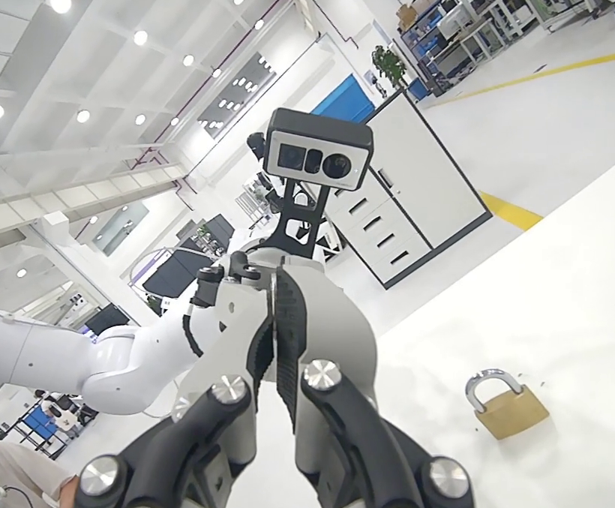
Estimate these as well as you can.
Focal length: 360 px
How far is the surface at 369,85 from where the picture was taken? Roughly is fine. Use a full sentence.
The z-distance from the camera to the surface at 369,85 is 598 cm.
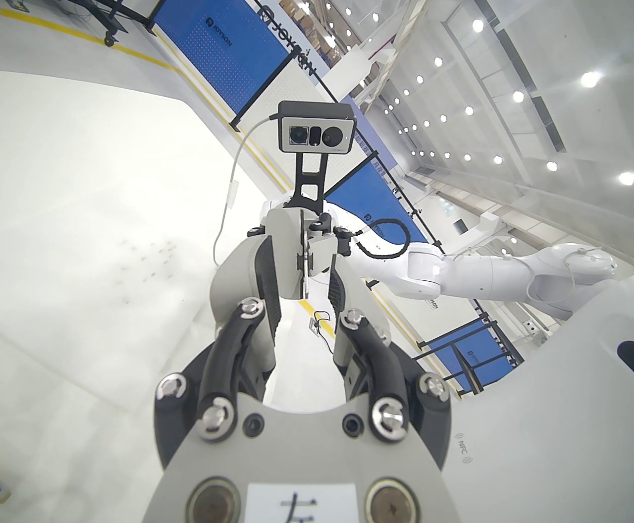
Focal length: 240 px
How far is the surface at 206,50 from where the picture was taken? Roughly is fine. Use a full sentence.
The z-distance from the camera to the surface at 206,50 is 253 cm.
